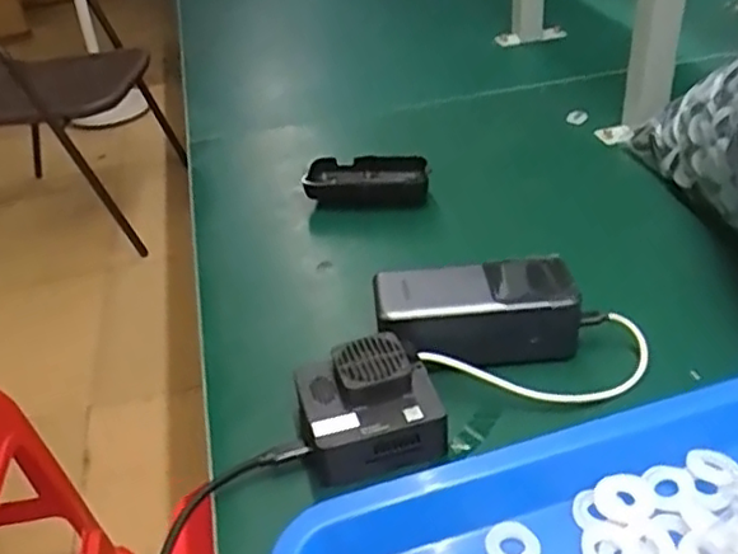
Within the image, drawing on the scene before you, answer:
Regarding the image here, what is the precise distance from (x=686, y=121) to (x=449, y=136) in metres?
0.238

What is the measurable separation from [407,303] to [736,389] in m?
0.195

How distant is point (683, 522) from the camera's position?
391mm

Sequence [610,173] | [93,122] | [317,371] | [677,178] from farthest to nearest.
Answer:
[93,122], [610,173], [677,178], [317,371]

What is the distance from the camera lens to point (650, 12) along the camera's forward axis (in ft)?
2.264

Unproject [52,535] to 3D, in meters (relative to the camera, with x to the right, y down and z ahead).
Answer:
(-0.508, 0.416, 1.239)

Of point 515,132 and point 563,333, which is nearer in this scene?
point 563,333

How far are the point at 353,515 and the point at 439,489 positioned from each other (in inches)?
1.84

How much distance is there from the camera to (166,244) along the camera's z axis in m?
2.038

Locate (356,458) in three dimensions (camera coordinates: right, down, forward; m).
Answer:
(-0.007, 0.102, 0.434)

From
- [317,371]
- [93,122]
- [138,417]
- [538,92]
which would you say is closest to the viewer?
[317,371]

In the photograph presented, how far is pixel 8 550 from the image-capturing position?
1.218m

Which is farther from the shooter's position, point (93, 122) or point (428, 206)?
point (93, 122)

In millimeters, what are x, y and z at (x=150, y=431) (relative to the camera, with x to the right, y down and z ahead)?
(-419, 297, 1481)

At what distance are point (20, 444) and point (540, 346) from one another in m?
0.757

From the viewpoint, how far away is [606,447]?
40.9 cm

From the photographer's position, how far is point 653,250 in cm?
66.1

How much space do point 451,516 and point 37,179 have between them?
2.248 meters

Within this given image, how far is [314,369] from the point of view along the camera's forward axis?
0.474 metres

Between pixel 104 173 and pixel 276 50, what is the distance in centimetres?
125.4

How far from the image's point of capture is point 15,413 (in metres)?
0.986

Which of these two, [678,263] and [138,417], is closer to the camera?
[678,263]

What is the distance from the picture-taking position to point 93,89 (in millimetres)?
2104
